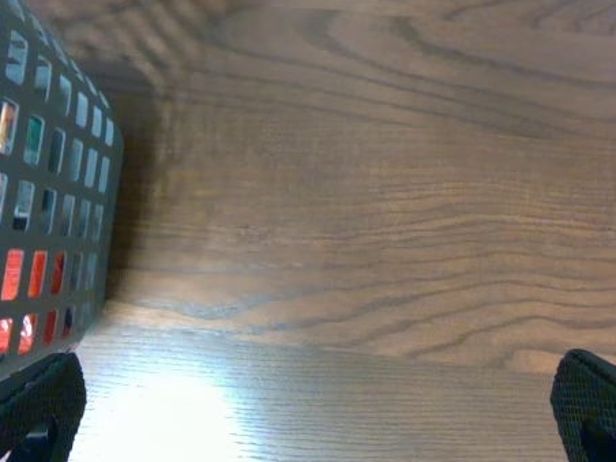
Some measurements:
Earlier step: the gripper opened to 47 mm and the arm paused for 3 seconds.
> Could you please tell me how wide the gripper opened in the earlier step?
47 mm
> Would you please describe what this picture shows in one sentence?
A brown wood-grained surface fills most of the view, with part of a grey slotted basket holding some red items at the left and black gripper tips at the lower corners.
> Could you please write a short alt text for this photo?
A grey plastic basket with slotted sides sits on a brown wooden surface.
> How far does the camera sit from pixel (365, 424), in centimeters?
35
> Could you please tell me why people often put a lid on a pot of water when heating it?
A lid keeps the heat in, so the water boils faster.
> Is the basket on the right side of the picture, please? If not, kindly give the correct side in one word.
Left
